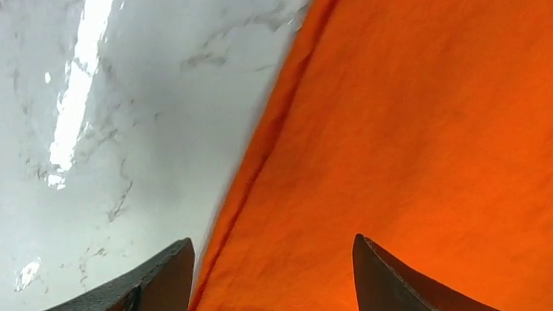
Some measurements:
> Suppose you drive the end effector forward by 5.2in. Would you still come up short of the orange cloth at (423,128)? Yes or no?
No.
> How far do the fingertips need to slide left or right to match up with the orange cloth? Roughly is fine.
3in right.
